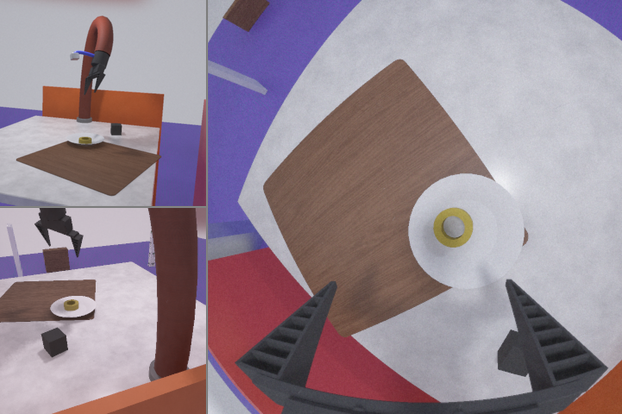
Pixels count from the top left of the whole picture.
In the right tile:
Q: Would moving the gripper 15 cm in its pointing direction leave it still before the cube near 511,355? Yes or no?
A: no
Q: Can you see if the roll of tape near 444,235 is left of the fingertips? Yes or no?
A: no
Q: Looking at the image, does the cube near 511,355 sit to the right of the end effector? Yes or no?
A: yes
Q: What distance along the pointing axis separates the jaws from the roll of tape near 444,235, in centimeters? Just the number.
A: 17.4
